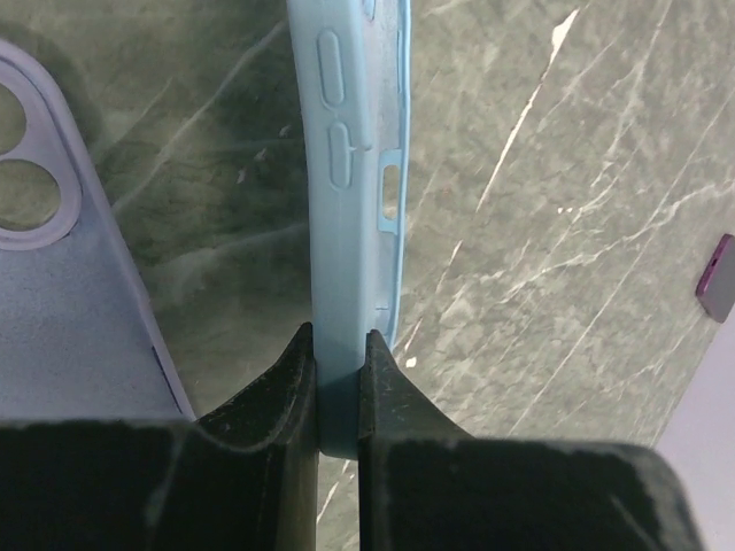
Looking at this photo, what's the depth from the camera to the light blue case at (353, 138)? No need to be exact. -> 9 cm
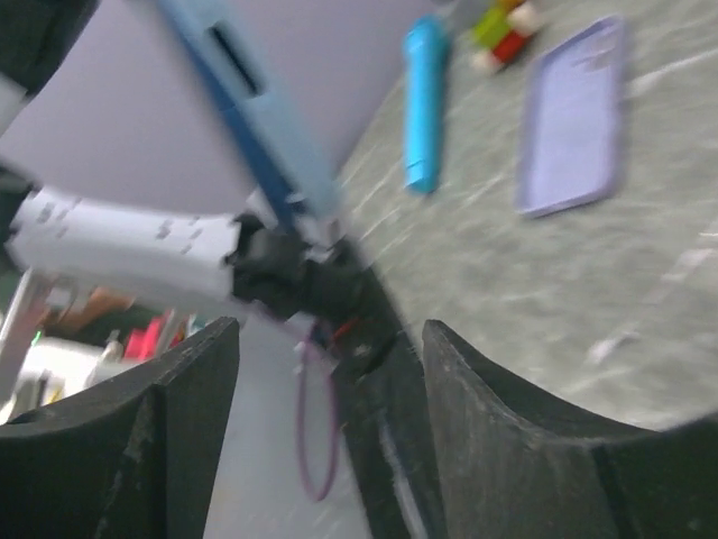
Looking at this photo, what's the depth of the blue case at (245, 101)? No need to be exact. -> 12 cm
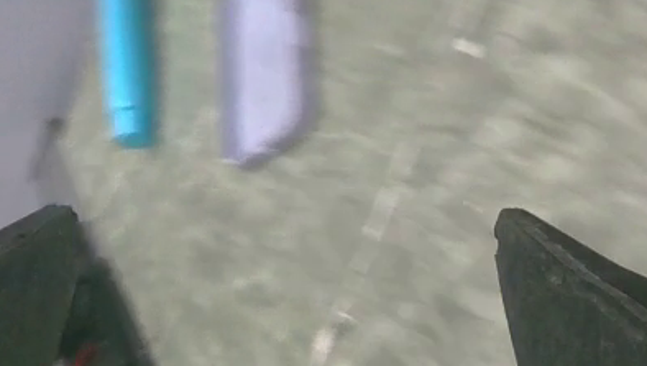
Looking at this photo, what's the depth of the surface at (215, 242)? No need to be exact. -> 41 cm
